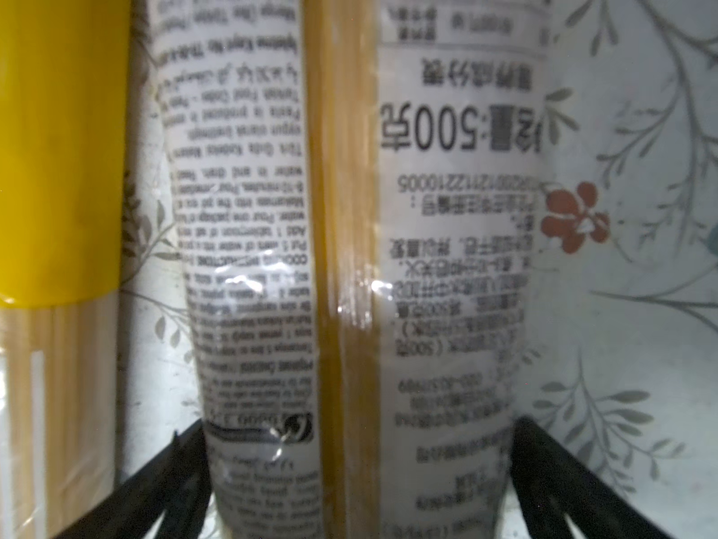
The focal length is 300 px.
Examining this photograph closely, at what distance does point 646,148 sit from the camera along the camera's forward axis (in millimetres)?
78

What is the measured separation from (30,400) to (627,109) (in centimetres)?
16.1

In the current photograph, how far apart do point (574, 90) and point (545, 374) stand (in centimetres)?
7.5

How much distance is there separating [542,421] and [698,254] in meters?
0.062

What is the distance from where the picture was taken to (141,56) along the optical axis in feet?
0.248

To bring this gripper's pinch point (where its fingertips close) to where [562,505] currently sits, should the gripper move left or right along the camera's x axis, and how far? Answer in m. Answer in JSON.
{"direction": "right", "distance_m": 0.049}

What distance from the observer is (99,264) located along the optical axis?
2.96 inches

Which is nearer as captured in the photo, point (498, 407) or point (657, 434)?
point (498, 407)

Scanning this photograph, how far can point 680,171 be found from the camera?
0.258ft

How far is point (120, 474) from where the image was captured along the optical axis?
102 millimetres

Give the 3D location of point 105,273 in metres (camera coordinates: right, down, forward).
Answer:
(-0.064, 0.001, 0.077)

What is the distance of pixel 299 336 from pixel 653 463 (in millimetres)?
119

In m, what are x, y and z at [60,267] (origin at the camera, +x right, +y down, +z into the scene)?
(-0.066, 0.000, 0.068)

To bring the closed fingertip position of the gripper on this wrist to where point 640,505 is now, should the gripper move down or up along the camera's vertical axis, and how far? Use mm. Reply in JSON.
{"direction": "down", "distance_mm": 23}

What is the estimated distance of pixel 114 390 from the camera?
8.9cm

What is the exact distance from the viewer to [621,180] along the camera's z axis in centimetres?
8.0

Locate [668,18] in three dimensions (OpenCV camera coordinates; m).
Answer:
(0.077, -0.058, 0.072)

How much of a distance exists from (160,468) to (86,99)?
79 mm

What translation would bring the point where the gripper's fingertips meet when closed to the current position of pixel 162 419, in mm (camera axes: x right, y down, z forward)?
(-62, -4, 2)

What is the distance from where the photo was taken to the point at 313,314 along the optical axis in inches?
2.49

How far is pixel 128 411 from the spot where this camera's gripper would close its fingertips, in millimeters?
73

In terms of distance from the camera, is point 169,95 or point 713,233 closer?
point 169,95

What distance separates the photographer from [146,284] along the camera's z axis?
8.7 cm

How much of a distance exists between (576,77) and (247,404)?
0.359ft

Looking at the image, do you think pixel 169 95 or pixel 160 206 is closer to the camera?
pixel 169 95
